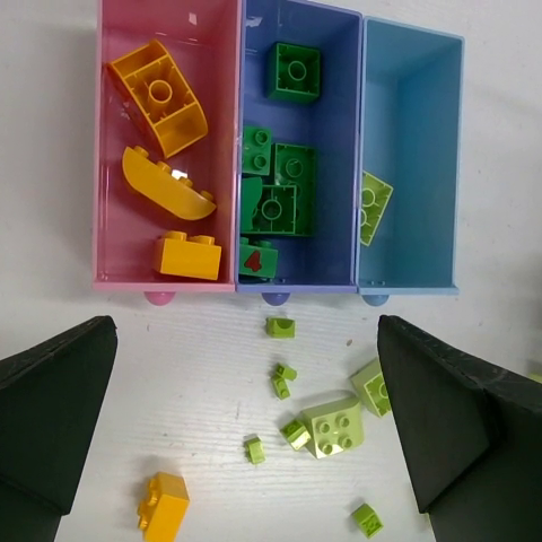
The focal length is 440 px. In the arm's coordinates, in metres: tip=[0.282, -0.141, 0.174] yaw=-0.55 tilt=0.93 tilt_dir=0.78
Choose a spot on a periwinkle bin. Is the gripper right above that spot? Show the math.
Periwinkle bin: pixel (316, 264)
Spot straight below the gripper: (179, 302)
Error right in the image: about 0.093 m
Error up in the image: about 0.025 m
Image right, in the arm's axes = (cos(yaw), sin(yaw)) = (cos(-0.55), sin(-0.55)) = (0.853, -0.523)
Image up, in the arm's axes = (-sin(yaw), cos(yaw)) = (0.523, 0.853)
Move = error right * image right + error up * image up = 0.093 * (0.853, -0.523) + 0.025 * (0.523, 0.853) = (0.092, -0.027) m
New position = tip + move = (0.282, -0.141) + (0.092, -0.027) = (0.374, -0.168) m
Length of the move = sqrt(0.092^2 + (-0.027)^2) = 0.096 m
Lined up (within 0.02 m)? 0.096 >= 0.02, so no
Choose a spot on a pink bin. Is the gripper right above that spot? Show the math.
Pink bin: pixel (201, 31)
Spot straight below the gripper: (179, 302)
Error right in the image: about 0.011 m
Error up in the image: about 0.175 m
Image right, in the arm's axes = (cos(yaw), sin(yaw)) = (cos(-0.55), sin(-0.55)) = (0.853, -0.523)
Image up, in the arm's axes = (-sin(yaw), cos(yaw)) = (0.523, 0.853)
Move = error right * image right + error up * image up = 0.011 * (0.853, -0.523) + 0.175 * (0.523, 0.853) = (0.101, 0.144) m
New position = tip + move = (0.282, -0.141) + (0.101, 0.144) = (0.383, 0.003) m
Length of the move = sqrt(0.101^2 + 0.144^2) = 0.176 m
Lined up (within 0.02 m)? 0.176 >= 0.02, so no
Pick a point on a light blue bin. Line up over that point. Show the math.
Light blue bin: pixel (411, 64)
Spot straight below the gripper: (179, 302)
Error right in the image: about 0.162 m
Error up in the image: about 0.168 m
Image right, in the arm's axes = (cos(yaw), sin(yaw)) = (cos(-0.55), sin(-0.55)) = (0.853, -0.523)
Image up, in the arm's axes = (-sin(yaw), cos(yaw)) = (0.523, 0.853)
Move = error right * image right + error up * image up = 0.162 * (0.853, -0.523) + 0.168 * (0.523, 0.853) = (0.226, 0.059) m
New position = tip + move = (0.282, -0.141) + (0.226, 0.059) = (0.508, -0.082) m
Length of the move = sqrt(0.226^2 + 0.059^2) = 0.234 m
Lined up before moving (within 0.02 m)? 0.234 >= 0.02, so no
